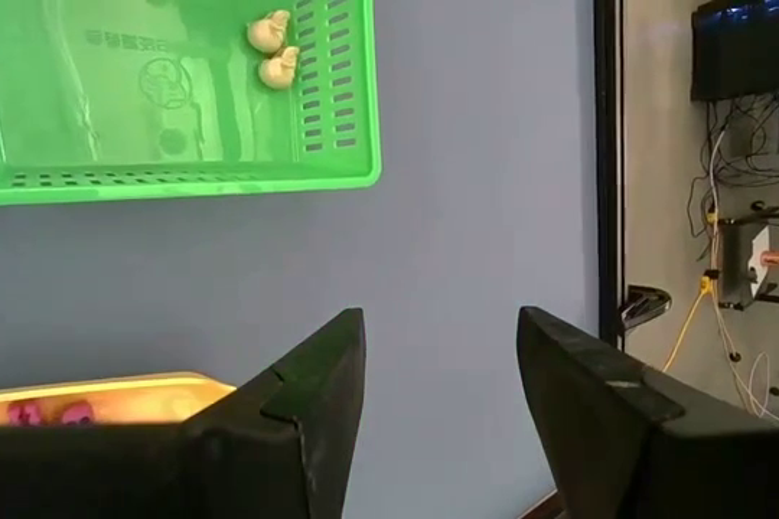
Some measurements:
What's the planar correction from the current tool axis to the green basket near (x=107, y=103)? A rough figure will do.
left 0.13 meters, up 0.05 meters
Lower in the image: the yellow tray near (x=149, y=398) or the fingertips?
the yellow tray near (x=149, y=398)
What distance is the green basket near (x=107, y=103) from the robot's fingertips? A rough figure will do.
0.18 meters
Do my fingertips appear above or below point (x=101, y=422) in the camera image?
above
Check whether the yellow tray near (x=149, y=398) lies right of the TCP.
no
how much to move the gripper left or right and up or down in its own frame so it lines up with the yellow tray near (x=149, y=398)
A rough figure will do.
left 0.12 meters, down 0.08 meters
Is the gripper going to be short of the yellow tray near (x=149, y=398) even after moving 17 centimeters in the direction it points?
no
